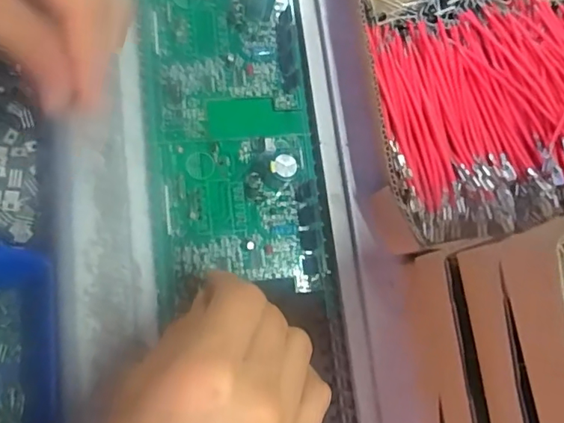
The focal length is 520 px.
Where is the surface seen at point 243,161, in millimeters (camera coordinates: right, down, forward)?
(-23, -30, 311)

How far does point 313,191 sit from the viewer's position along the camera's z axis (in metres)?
0.314

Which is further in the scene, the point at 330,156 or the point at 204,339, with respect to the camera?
the point at 330,156

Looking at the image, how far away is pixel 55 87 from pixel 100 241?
9.7 centimetres

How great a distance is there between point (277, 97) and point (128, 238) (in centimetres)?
12.3

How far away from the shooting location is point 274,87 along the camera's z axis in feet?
1.050

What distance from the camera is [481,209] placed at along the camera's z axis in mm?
284

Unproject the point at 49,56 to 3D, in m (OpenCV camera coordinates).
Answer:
(-0.092, -0.061, 0.199)

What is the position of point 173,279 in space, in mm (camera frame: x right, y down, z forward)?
(-61, 38, 293)

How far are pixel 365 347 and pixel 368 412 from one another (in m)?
0.033

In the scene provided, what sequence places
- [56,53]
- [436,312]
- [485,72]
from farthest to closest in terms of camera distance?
[485,72]
[436,312]
[56,53]

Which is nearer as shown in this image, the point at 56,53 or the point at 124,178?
the point at 56,53

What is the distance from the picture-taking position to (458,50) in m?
0.308

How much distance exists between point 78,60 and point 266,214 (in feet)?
0.477

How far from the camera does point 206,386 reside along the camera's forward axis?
7.55 inches

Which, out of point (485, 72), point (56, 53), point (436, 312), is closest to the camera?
point (56, 53)

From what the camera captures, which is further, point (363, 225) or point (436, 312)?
point (363, 225)

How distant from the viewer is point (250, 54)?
0.323 m

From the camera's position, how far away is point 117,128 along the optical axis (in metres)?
0.289

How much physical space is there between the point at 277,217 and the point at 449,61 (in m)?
0.137

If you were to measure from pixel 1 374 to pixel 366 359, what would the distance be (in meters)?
0.208

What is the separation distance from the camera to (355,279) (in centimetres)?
30.2

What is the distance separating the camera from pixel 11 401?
0.979 feet
